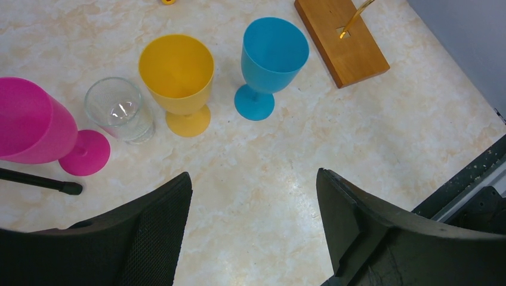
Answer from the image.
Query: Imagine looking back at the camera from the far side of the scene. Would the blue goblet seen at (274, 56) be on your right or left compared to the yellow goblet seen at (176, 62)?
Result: Left.
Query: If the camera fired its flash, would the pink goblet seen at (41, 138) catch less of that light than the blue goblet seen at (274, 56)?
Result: No.
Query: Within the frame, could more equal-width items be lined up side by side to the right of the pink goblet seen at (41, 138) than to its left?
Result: Yes.
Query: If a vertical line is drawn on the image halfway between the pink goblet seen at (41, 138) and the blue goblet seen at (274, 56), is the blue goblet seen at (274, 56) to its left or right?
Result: Right.
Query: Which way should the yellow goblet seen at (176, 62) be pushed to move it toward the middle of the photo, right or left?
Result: Right.
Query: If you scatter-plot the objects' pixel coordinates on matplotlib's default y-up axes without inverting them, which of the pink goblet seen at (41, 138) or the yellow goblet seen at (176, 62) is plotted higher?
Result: The pink goblet.
